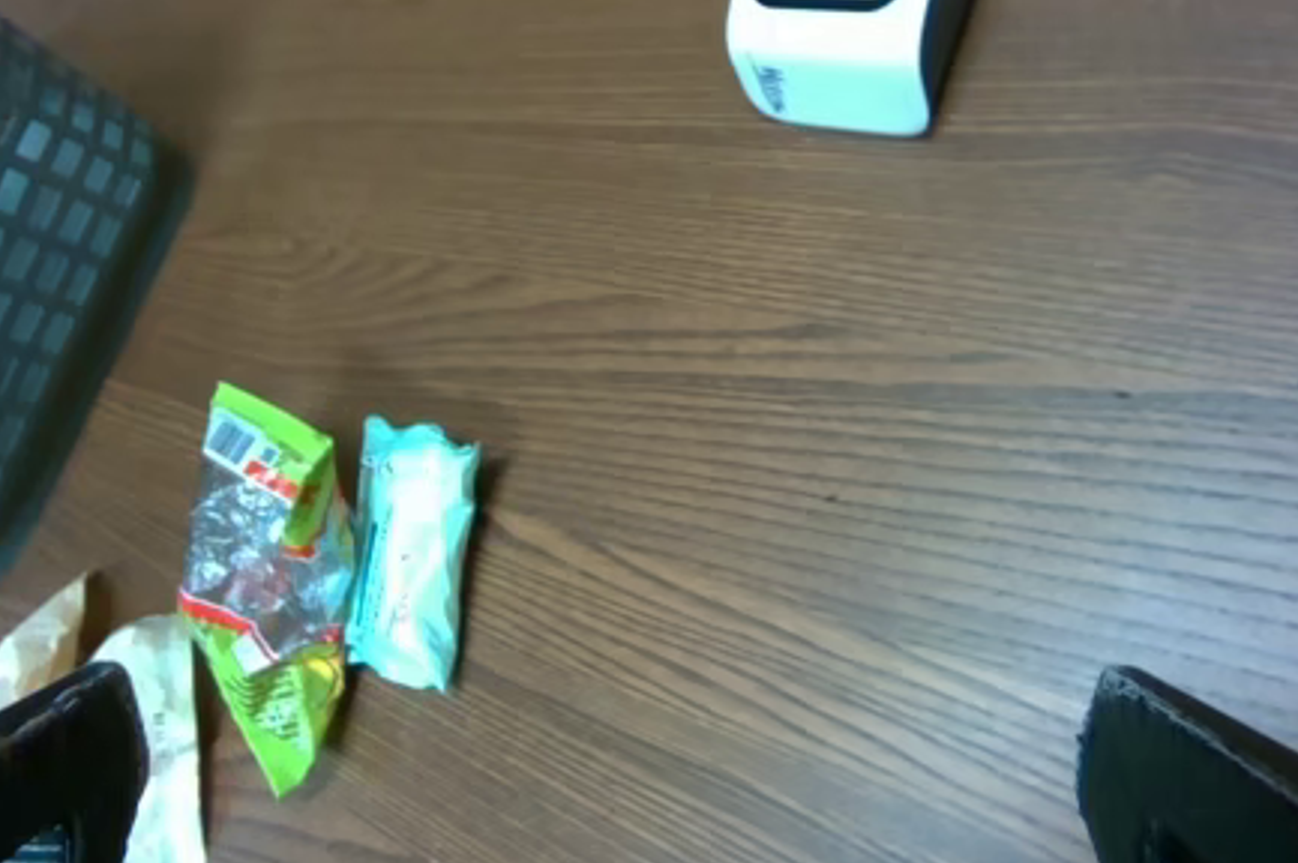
Give me a length estimate for the green packet at (271,540). Roughly is fine.
Approx. 7 in.
How far away from the viewer does the green packet at (271,540) sit? Roughly is fine.
Approx. 19 in.
